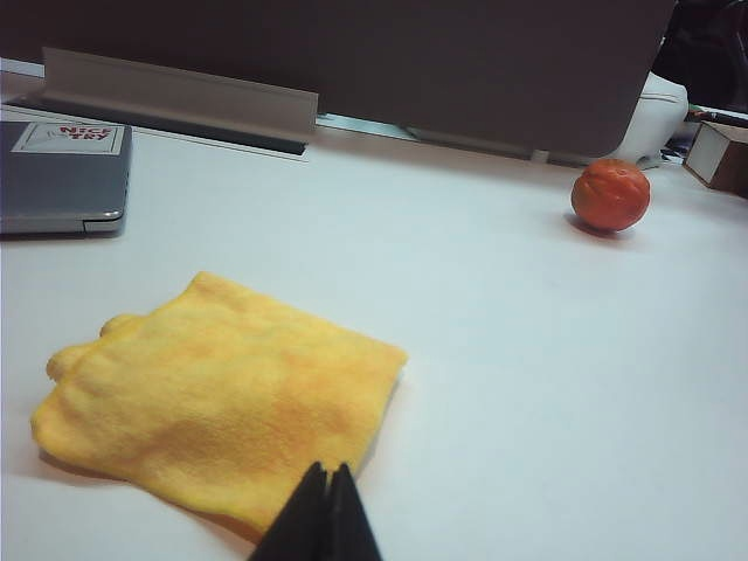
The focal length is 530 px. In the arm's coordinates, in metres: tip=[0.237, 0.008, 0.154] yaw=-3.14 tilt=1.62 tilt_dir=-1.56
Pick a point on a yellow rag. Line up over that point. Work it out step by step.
Yellow rag: at (221, 390)
Where the gripper would land: below the picture
Offset right in the picture ≈ -0.058 m
Offset up in the picture ≈ 0.138 m
Picture right, in the arm's axes = (cos(yaw), sin(yaw)) = (cos(-3.14), sin(-3.14)) = (-1.000, -0.002)
Picture up, in the arm's axes = (-sin(yaw), cos(yaw)) = (0.002, -1.000)
Move = offset right * picture right + offset up * picture up = -0.058 * (-1.000, -0.002) + 0.138 * (0.002, -1.000) = (0.058, -0.138) m
New position = tip + move = (0.237, 0.008) + (0.058, -0.138) = (0.295, -0.130) m
Distance to move = sqrt(0.058^2 + (-0.138)^2) = 0.150 m
Lined up before the move (within 0.02 m)? 0.150 >= 0.02, so no
